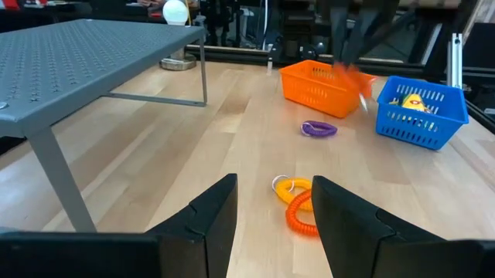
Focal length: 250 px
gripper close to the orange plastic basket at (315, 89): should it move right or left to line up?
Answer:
right
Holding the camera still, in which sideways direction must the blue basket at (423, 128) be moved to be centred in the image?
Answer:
left
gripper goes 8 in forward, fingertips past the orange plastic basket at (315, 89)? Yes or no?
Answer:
no
